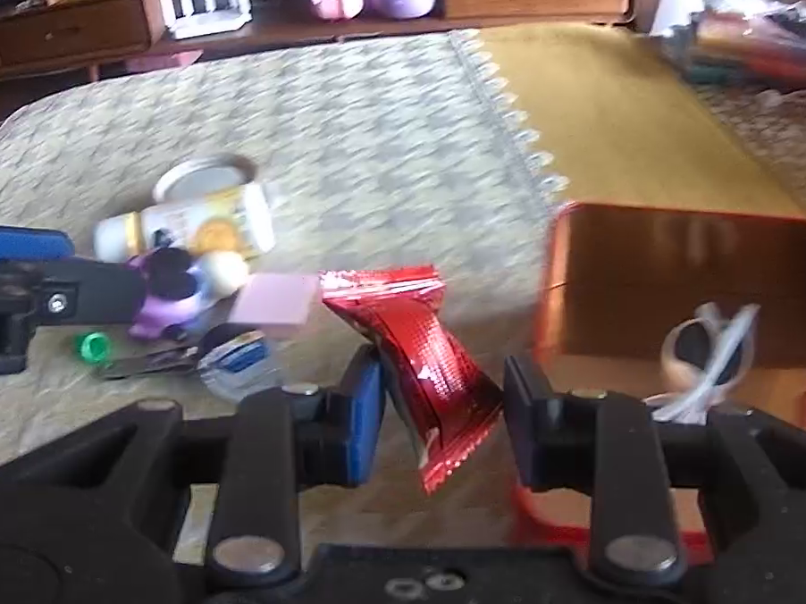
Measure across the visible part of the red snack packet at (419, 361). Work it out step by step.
Physical size ≈ 4.4 cm
Edges: (371, 271), (471, 455)
Size in the image = sqrt((471 - 371)^2 + (455 - 271)^2) = 209 px
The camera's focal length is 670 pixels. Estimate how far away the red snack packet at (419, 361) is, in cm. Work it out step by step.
Distance = focal length * physical size / size in the image = 670 * 4.4 / 209 = 14.1 cm
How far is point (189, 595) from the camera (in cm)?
5.0
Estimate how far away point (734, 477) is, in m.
0.07
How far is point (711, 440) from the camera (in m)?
0.08
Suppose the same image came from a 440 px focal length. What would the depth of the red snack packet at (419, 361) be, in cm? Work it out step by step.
Distance = focal length * physical size / size in the image = 440 * 4.4 / 209 = 9.3 cm
